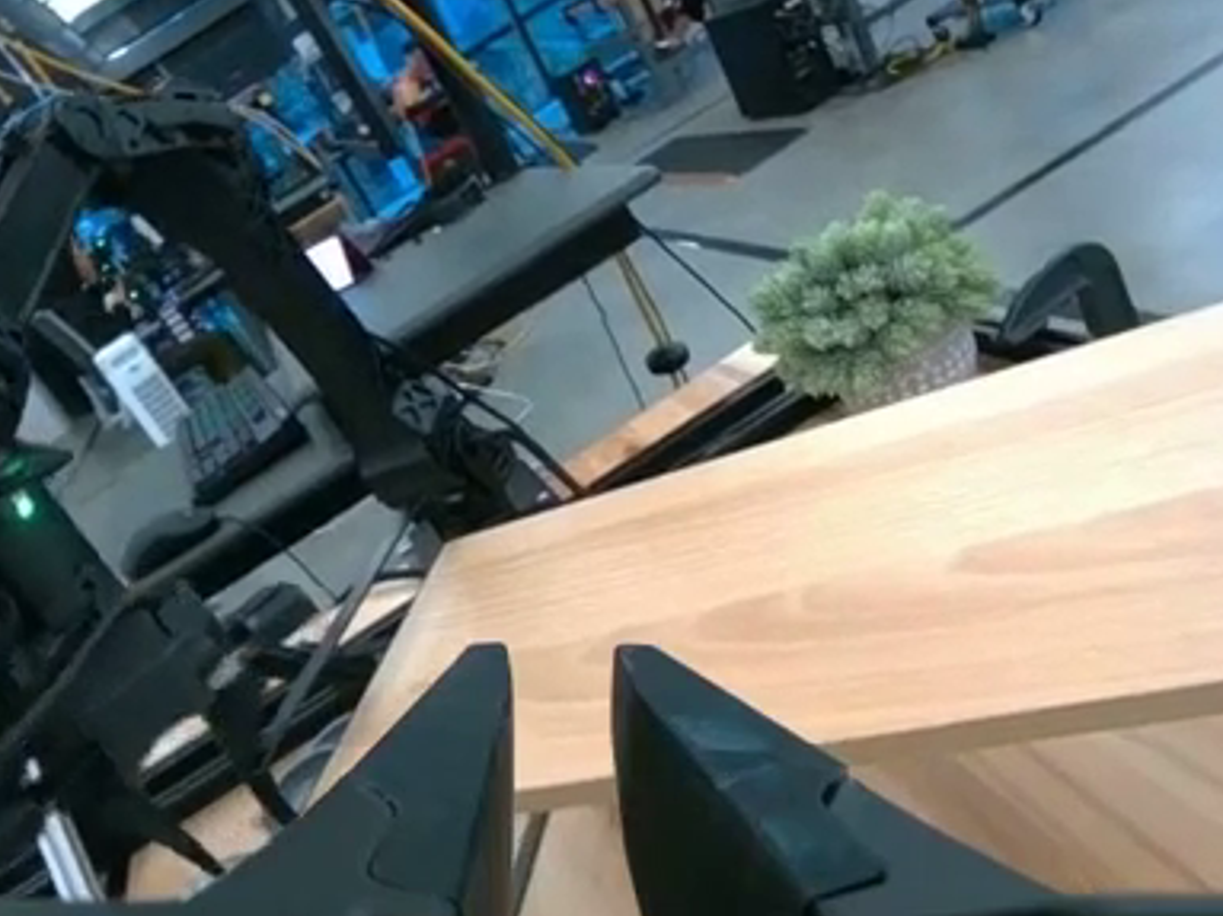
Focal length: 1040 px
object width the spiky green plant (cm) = 13.4
